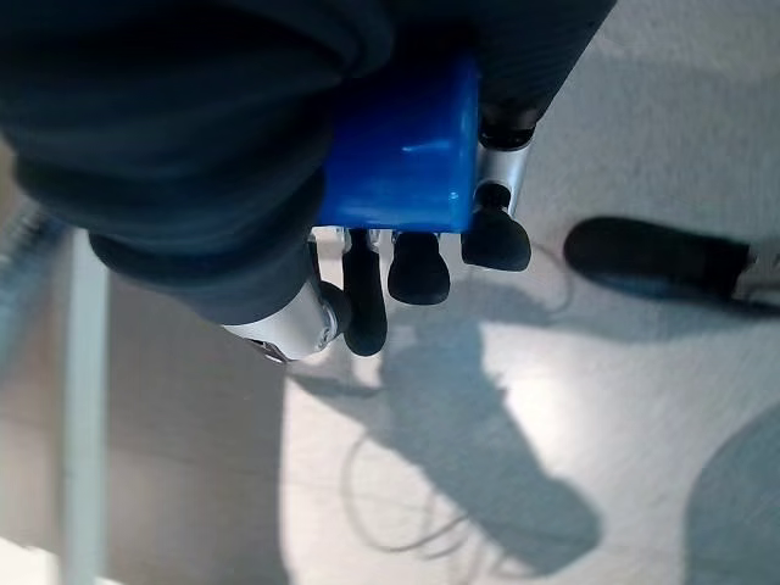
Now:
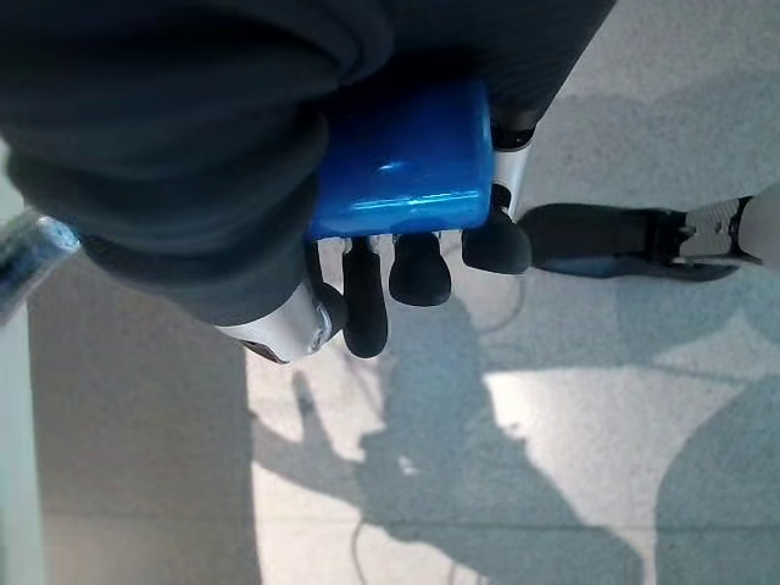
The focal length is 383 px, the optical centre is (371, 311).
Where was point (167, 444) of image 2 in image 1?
[213, 402]
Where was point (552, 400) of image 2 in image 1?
[582, 417]
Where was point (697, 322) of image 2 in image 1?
[753, 358]
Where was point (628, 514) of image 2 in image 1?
[645, 542]
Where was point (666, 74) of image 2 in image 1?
[755, 90]
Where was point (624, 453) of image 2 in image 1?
[651, 481]
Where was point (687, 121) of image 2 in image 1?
[773, 143]
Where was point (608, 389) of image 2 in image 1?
[644, 414]
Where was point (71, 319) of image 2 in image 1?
hidden
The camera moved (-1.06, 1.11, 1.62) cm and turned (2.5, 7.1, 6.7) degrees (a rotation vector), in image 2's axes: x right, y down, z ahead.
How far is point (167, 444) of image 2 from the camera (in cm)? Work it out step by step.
Match in image 1: (213, 402)
Lens distortion: small
Without the rotation = (213, 402) rotated by (-2.5, -7.1, -6.7) degrees = (166, 448)
Parallax in y = 448 - 444 = 4 px, too small to triangulate
Estimated depth ~ 47.7 cm
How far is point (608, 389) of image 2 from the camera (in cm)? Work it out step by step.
Match in image 1: (644, 414)
Lens distortion: small
Without the rotation = (644, 414) rotated by (-2.5, -7.1, -6.7) degrees = (590, 396)
Parallax in x = 590 - 608 = -18 px
Pixels from centre = 590 - 371 = 219 px
Depth = (focal length * move right - pixels from centre * move ahead) / parallax = (383 * (-1.06) - 219 * 1.62) / (-18) = (-405.98 - 354.78) / (-18) = -760.76 / (-18) = 42.3 cm
